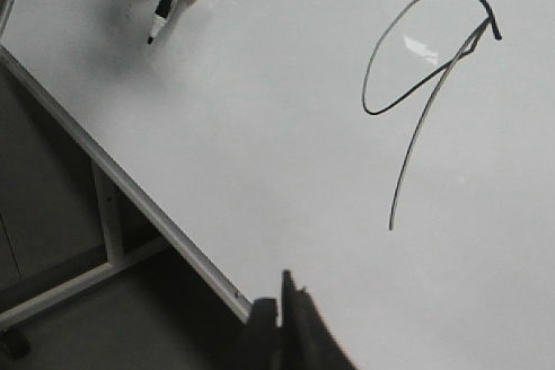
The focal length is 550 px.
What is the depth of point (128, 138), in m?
0.606
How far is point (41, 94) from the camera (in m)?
0.713
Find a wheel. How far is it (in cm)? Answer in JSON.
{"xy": [14, 343], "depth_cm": 118.1}
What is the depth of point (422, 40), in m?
0.405
